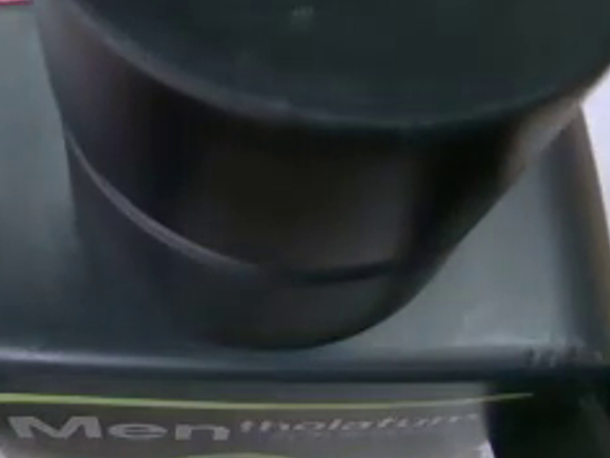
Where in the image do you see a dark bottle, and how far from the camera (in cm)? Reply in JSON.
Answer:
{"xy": [254, 177], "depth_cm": 4.8}

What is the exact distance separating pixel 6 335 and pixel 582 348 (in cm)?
5.3

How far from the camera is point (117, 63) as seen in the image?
0.140ft

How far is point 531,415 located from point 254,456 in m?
0.03

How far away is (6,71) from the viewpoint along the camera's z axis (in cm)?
7.9

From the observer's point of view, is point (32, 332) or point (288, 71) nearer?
point (288, 71)

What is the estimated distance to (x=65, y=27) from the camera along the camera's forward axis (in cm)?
4.5

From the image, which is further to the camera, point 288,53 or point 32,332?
point 32,332

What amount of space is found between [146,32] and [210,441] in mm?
65

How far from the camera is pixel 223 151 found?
0.151 ft

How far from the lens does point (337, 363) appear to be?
78mm

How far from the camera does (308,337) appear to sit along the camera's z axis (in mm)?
73

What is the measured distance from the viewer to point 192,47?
4.2 centimetres

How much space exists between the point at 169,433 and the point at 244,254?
43mm

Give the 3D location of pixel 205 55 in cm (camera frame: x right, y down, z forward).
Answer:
(-0.5, -0.9, 4.2)

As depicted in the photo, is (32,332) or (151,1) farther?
(32,332)

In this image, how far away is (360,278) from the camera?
6.1 cm

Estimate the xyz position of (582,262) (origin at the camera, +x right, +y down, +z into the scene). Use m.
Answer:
(0.025, 0.003, 0.085)
